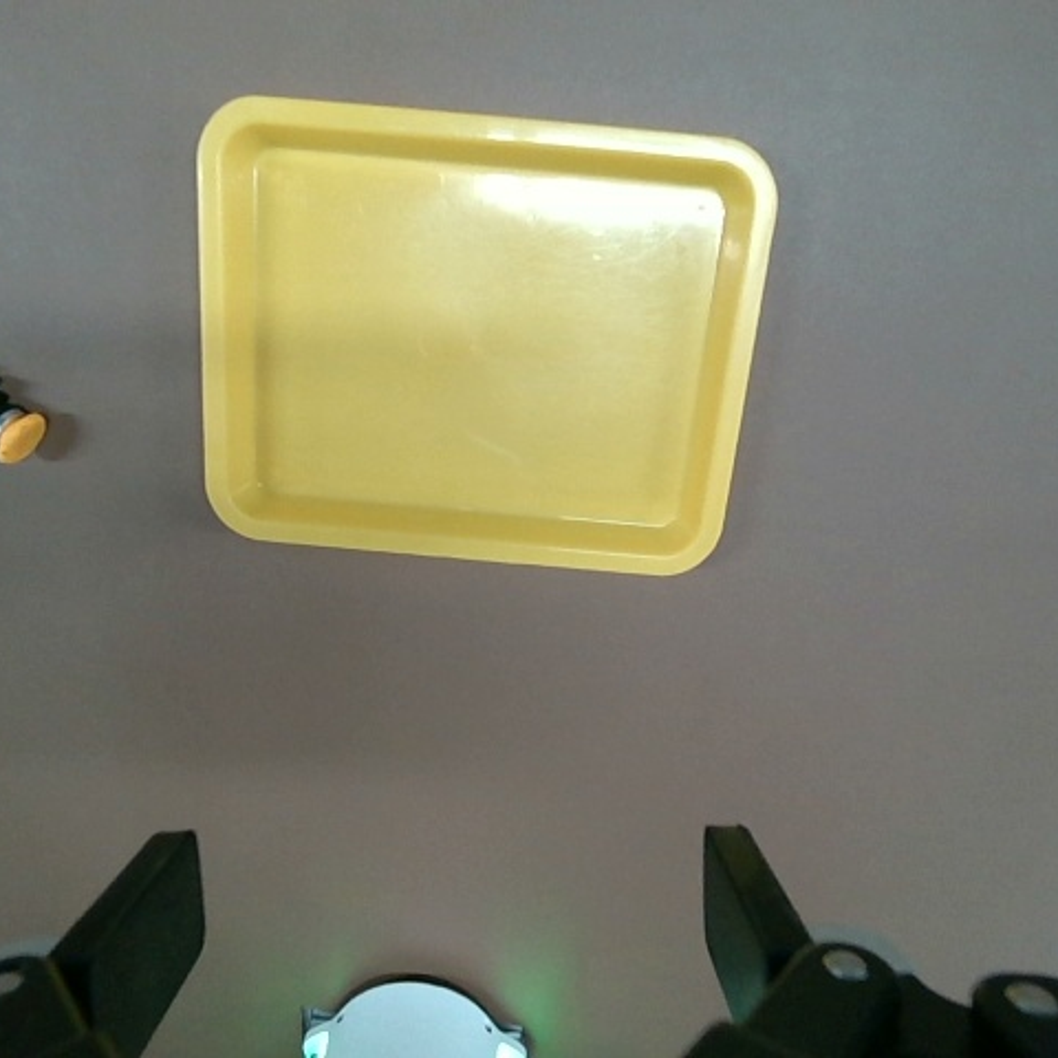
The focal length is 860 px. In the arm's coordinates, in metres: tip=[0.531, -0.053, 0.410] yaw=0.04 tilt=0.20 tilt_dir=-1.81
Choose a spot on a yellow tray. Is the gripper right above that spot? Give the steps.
Yellow tray: pixel (477, 325)
Where the gripper would land: (521, 431)
Error right in the image ≈ -0.027 m
Error up in the image ≈ 0.068 m
Image right, in the arm's axes = (cos(yaw), sin(yaw)) = (cos(0.04), sin(0.04)) = (0.999, 0.040)
Image up, in the arm's axes = (-sin(yaw), cos(yaw)) = (-0.040, 0.999)
Move = error right × image right + error up × image up = -0.027 × (0.999, 0.040) + 0.068 × (-0.040, 0.999) = (-0.030, 0.067) m
Target = tip + move = (0.531, -0.053) + (-0.030, 0.067) = (0.501, 0.014) m
Length of the move = √((-0.030)² + 0.067²) = 0.073 m
Lined up (within 0.02 m)? 0.073 ≥ 0.02, so no
